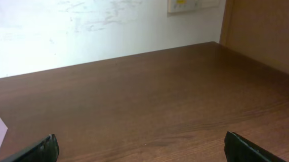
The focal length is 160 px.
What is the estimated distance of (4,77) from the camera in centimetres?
52.8

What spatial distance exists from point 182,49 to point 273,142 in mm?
448

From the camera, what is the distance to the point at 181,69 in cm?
52.8

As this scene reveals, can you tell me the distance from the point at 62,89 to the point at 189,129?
0.354 metres

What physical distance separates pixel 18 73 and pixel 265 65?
0.804 m

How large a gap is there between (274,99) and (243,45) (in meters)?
0.304

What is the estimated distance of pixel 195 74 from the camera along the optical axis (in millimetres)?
494

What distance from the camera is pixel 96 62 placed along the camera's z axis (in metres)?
0.598

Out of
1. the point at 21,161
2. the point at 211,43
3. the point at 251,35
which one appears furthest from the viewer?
the point at 211,43

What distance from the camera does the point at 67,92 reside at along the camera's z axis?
437 mm

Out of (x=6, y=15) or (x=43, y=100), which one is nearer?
(x=43, y=100)

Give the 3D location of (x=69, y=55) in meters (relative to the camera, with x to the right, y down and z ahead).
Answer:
(-0.265, -0.091, 0.564)

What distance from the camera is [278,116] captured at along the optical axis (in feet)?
1.113

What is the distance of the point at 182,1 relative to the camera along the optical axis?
0.589 metres

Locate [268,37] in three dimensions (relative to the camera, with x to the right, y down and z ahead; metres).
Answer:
(0.389, -0.139, 0.532)

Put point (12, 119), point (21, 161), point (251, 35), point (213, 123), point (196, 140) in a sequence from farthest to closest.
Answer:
point (251, 35) → point (12, 119) → point (213, 123) → point (196, 140) → point (21, 161)

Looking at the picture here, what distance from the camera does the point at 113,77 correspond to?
0.498m

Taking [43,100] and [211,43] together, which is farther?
[211,43]

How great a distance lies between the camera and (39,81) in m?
0.493

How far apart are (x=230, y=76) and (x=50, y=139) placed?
494 mm

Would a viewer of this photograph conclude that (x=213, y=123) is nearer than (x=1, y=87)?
Yes

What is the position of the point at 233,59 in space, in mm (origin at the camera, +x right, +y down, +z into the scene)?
(302, -72, 571)

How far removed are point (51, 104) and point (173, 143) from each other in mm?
306
